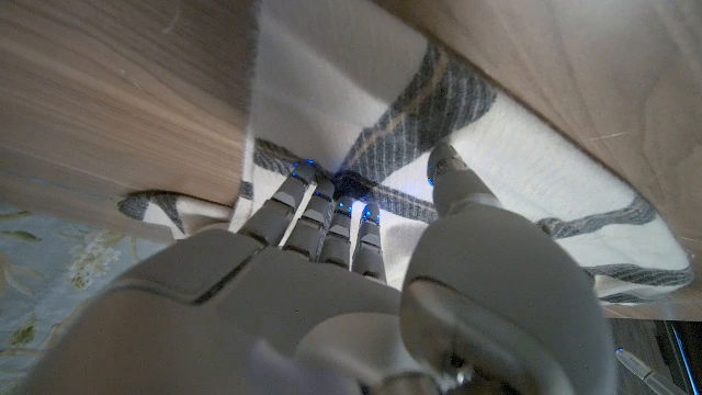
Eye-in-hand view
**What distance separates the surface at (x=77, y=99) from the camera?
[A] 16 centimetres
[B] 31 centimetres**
A

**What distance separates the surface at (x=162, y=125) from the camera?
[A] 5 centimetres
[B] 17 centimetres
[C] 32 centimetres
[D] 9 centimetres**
B

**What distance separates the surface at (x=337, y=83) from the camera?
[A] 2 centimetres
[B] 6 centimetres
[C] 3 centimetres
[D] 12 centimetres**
D

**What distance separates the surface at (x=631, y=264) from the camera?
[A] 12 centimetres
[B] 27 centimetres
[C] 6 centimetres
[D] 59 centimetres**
B

